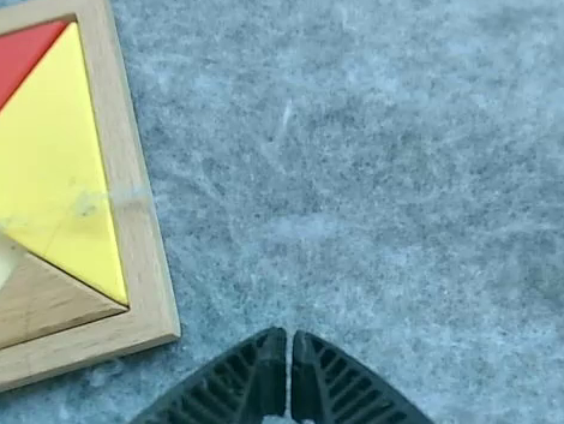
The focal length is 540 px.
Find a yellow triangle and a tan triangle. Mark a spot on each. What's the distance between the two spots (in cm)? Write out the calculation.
Yellow triangle: pixel (30, 178), depth ≈ 15.6 cm
Tan triangle: pixel (40, 302), depth ≈ 14.6 cm
Difference across the image ≈ 3.5 cm
Depth difference = 15.6 - 14.6 = 1.0 cm
Straight-line distance = √(difference across the image² + depth difference²) = √(3.5² + 1.0²) = 3.6 cm
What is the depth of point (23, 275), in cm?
14.8
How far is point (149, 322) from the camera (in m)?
0.14
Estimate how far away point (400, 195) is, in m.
0.16
